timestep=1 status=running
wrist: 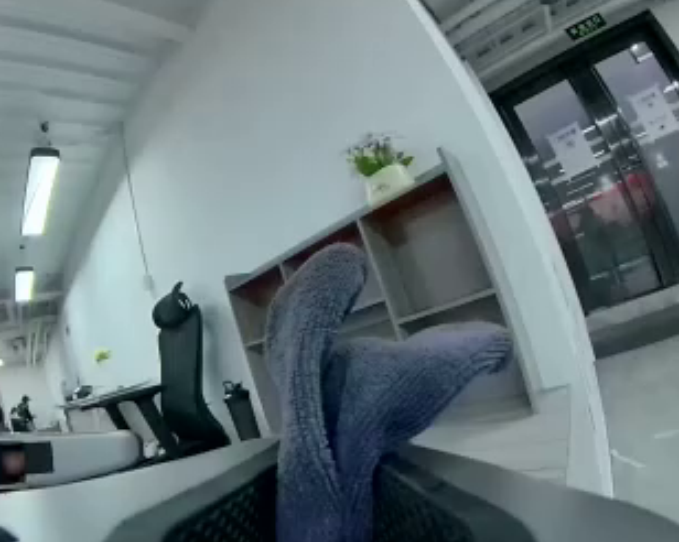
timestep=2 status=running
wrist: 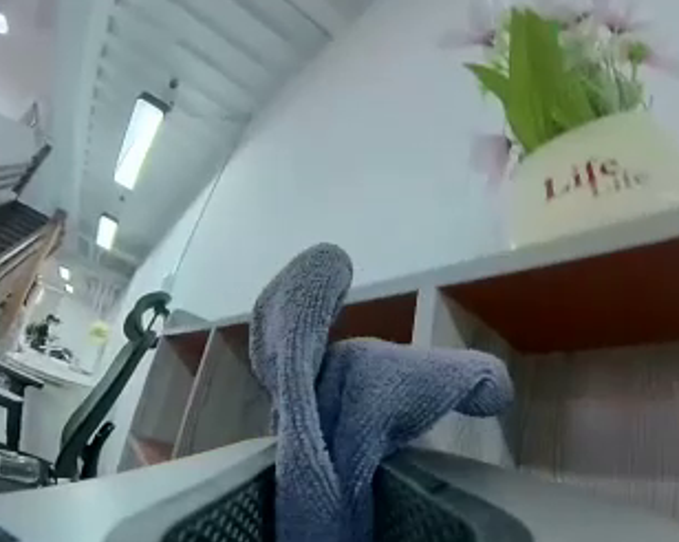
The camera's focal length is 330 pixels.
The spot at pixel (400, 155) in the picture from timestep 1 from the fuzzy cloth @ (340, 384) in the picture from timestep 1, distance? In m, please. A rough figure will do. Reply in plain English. approx 0.9 m
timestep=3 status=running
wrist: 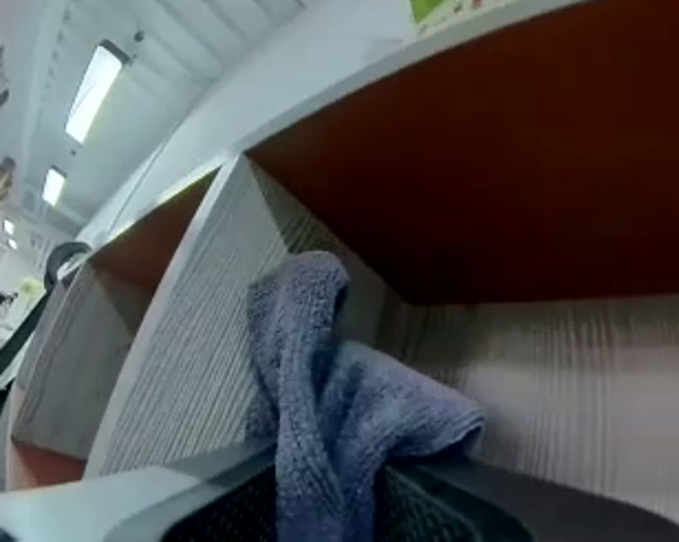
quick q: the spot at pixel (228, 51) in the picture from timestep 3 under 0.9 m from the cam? no
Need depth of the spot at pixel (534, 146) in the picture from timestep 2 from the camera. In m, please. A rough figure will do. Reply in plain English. Approximately 0.2 m.
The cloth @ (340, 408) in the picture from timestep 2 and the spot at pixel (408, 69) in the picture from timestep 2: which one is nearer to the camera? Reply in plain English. The cloth @ (340, 408) in the picture from timestep 2 is nearer the lens.
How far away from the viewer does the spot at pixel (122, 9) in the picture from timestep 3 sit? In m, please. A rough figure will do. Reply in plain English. 1.5 m from the camera.
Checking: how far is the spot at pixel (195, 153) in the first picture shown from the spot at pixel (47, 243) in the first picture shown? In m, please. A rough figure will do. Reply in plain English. Looks like 2.9 m.
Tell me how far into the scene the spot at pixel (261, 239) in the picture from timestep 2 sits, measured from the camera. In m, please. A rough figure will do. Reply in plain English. The depth is 0.8 m.
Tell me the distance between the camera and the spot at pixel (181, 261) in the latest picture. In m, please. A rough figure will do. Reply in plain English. Its depth is about 0.1 m.
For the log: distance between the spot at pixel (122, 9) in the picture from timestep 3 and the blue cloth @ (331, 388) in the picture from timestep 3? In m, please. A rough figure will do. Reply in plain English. I get 2.5 m.
